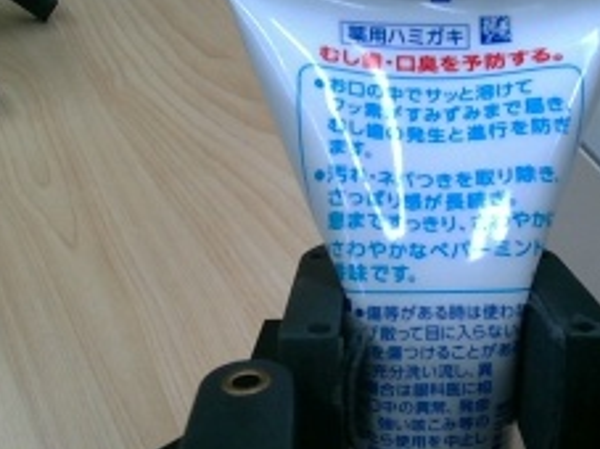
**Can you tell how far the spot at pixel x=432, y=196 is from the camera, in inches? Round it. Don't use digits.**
Three inches.

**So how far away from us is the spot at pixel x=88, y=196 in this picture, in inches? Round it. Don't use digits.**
Twelve inches.

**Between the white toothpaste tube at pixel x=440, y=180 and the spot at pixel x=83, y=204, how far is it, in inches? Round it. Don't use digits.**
Eleven inches.

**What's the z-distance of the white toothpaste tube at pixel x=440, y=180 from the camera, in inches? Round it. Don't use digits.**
Three inches.

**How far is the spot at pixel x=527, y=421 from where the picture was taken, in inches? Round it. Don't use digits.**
Three inches.

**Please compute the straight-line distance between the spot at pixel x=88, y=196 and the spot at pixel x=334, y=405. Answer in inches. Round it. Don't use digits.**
Eleven inches.

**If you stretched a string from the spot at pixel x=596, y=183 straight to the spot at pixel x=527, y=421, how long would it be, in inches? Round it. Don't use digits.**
Four inches.

